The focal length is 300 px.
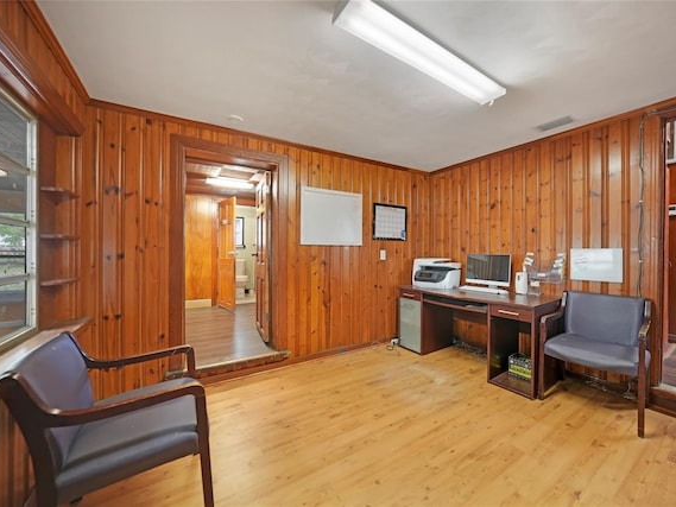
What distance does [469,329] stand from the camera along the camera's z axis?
12.0 ft

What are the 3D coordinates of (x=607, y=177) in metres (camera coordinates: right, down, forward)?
(2.40, -0.68, 2.53)

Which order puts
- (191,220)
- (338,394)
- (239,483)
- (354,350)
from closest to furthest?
(239,483) → (338,394) → (354,350) → (191,220)

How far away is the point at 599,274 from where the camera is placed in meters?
2.57

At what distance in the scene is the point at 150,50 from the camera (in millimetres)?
1786

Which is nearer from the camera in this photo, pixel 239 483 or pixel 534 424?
pixel 239 483

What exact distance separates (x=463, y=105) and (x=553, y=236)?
166cm

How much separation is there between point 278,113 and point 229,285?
13.1ft

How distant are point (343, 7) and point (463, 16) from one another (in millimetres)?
586

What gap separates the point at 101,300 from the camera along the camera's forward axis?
2437mm

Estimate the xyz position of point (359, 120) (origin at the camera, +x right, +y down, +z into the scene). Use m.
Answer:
(0.20, -1.18, 2.66)

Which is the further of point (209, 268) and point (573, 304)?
point (209, 268)

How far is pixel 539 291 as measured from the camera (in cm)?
299

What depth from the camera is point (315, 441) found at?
196 cm

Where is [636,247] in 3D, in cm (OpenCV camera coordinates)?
(248, -5, 236)

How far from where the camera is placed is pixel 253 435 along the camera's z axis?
204cm

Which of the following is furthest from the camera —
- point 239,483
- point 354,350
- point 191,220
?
point 191,220

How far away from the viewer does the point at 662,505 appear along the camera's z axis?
1.37 meters

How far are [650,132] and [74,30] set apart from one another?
3.92 metres

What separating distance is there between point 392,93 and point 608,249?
231cm

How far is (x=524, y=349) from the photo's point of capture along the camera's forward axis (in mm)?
3039

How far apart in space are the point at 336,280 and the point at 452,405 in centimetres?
179

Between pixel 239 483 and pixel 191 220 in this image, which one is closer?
pixel 239 483
